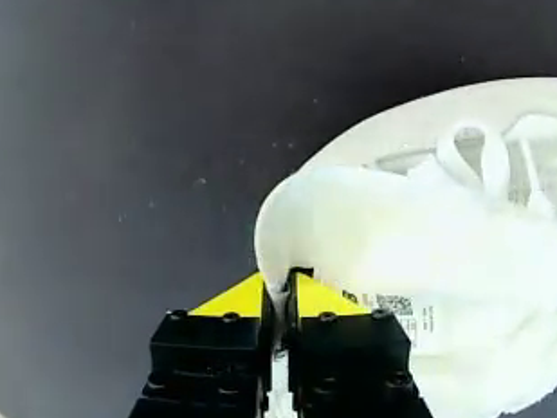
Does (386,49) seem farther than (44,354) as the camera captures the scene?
No

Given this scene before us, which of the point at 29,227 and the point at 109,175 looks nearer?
the point at 109,175

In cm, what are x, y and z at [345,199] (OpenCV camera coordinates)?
(2.2, -0.3, 12.7)

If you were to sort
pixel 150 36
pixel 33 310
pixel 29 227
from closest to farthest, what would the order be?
pixel 150 36 → pixel 29 227 → pixel 33 310

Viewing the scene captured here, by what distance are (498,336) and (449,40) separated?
12.6 cm

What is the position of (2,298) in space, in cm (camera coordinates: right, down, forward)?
(-23.2, 9.0, 26.0)

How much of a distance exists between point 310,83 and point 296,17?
2.9 centimetres

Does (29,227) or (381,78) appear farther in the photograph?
(29,227)

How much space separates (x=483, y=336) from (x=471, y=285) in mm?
26

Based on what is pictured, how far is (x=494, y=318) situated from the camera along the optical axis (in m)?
0.14

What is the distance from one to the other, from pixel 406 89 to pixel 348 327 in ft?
0.33

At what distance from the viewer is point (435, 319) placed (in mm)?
137

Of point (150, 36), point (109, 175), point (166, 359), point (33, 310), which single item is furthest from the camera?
point (33, 310)

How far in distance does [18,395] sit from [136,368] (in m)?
0.24

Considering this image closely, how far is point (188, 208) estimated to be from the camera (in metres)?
0.18

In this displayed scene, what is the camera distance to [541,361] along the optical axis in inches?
5.35

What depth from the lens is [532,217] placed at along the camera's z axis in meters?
0.12

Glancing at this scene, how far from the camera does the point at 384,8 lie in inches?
5.32

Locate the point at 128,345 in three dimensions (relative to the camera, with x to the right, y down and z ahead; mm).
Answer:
(-96, 93, 227)

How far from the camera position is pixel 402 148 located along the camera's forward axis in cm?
13.2

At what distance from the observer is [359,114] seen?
0.15m

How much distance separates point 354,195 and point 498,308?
8.0 centimetres

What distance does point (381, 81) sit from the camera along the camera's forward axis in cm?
14.5
